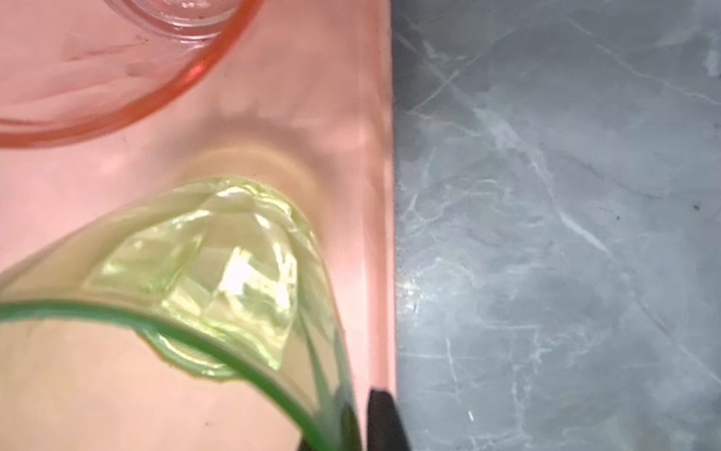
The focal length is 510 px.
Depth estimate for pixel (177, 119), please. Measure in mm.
159 millimeters

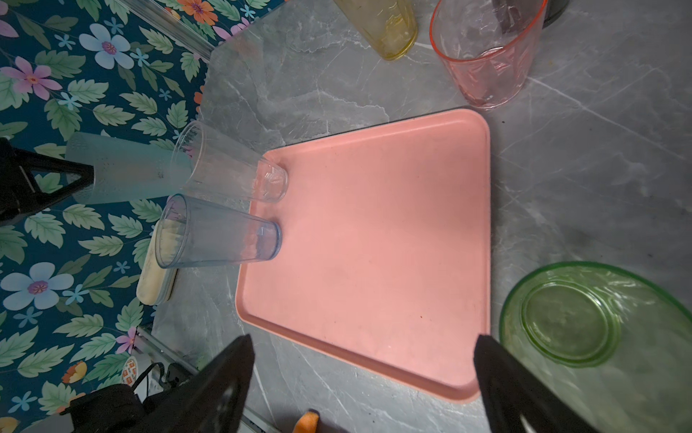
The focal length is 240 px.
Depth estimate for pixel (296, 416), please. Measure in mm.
320 millimeters

